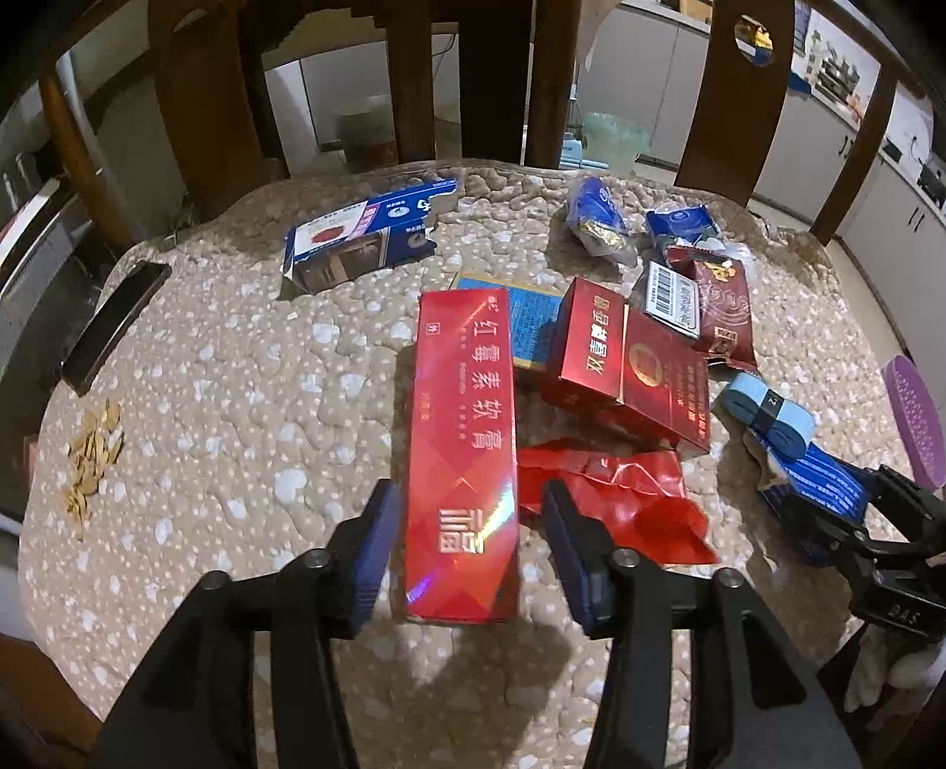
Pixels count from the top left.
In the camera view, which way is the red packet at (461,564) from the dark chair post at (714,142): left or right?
left

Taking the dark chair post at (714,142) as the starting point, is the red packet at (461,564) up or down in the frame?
down

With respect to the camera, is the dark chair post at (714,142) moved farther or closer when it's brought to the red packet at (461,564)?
closer

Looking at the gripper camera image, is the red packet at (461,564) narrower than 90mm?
yes

